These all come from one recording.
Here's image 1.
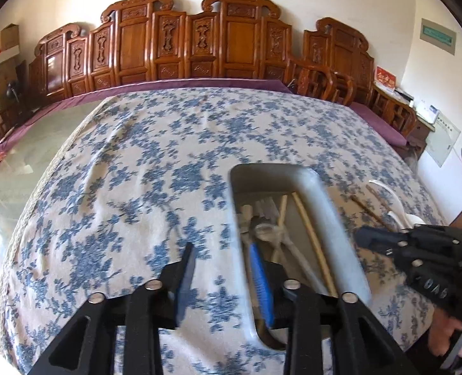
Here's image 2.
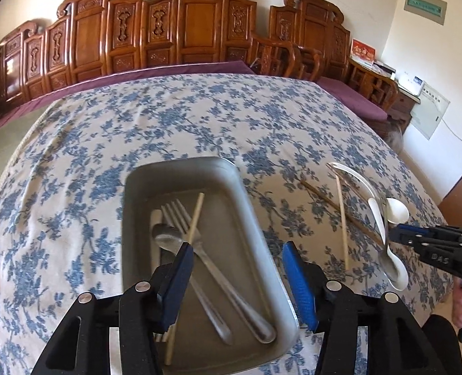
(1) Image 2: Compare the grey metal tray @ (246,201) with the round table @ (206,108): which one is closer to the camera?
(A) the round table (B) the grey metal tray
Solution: B
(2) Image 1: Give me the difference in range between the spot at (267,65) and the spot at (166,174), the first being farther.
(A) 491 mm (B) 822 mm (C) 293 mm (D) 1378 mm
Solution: B
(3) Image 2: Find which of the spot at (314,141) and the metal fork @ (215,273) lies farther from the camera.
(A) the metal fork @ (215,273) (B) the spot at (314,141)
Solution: B
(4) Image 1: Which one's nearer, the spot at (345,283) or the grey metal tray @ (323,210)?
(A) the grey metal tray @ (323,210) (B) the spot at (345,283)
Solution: B
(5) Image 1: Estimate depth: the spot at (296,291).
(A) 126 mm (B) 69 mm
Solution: B
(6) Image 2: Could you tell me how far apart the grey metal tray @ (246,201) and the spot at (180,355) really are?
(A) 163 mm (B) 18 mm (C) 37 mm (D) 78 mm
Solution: A
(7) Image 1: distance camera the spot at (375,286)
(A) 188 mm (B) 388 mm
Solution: A
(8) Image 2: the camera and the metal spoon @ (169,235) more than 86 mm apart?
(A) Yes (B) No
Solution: A
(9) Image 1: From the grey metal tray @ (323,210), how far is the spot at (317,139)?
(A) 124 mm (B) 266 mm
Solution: B
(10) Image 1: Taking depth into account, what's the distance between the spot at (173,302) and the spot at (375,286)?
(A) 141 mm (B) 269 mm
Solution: B
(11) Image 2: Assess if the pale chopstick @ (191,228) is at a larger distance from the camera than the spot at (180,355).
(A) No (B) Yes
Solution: B
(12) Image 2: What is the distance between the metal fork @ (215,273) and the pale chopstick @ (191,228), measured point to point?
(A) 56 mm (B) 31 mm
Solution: A
